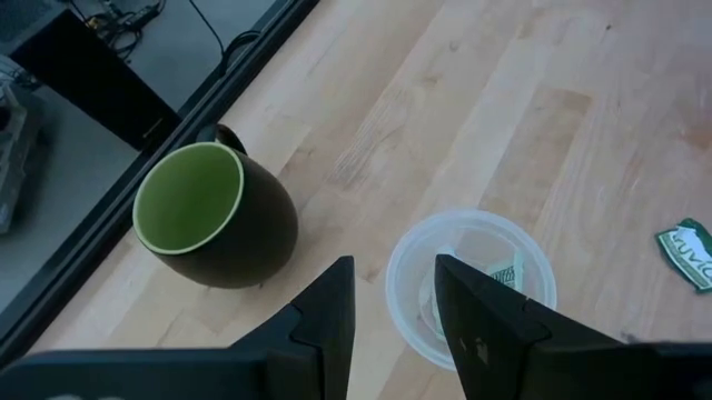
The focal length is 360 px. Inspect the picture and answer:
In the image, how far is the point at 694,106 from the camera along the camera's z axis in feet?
1.019

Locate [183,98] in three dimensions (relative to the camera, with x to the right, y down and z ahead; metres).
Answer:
(-0.907, -0.545, 1.844)

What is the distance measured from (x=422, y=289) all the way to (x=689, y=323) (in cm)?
17.9

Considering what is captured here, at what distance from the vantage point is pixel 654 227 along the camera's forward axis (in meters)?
0.273

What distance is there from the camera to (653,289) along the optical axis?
0.254 meters

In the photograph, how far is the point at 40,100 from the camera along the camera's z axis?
6.528ft

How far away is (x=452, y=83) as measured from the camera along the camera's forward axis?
375 mm

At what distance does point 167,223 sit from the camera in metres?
0.261

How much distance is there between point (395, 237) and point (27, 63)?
1592 millimetres

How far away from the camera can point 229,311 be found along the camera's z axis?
1.023 feet

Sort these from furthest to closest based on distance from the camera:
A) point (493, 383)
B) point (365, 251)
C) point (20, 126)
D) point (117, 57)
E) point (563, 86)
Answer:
point (20, 126), point (117, 57), point (563, 86), point (365, 251), point (493, 383)

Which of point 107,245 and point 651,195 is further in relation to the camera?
point 107,245

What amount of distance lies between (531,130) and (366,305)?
21.9 cm

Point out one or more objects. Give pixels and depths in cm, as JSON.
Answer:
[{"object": "dark green mug", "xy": [213, 217], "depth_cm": 28.6}]

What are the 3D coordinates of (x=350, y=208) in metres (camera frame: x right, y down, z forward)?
(-0.007, 0.004, 0.333)

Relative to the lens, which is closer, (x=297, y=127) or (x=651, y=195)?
(x=651, y=195)

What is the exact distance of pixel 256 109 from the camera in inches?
16.31

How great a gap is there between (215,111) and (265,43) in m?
0.106
